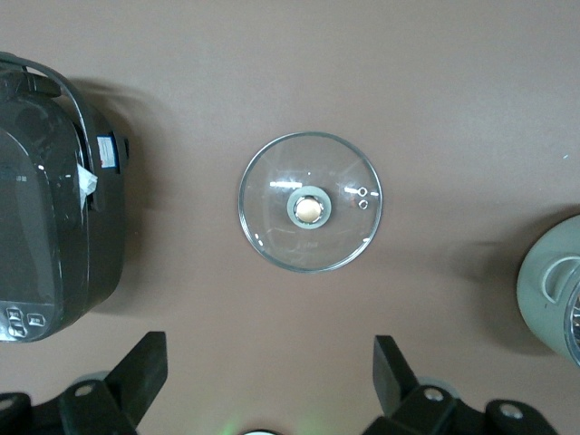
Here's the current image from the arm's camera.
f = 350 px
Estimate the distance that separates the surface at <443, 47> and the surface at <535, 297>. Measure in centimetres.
distance from the surface at <443, 47> to the surface at <535, 297> is roughly 40.0 cm

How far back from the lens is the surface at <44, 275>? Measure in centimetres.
The distance from the camera to the surface at <44, 275> is 45.6 cm.

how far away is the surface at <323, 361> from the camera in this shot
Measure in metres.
The surface at <323, 361> sits 0.642 m from the camera.

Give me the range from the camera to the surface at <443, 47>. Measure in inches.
The camera is separated from the surface at <443, 47> by 20.8 in.

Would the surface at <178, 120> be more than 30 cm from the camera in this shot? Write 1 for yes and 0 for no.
1

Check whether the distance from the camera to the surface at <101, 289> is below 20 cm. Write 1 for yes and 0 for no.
0

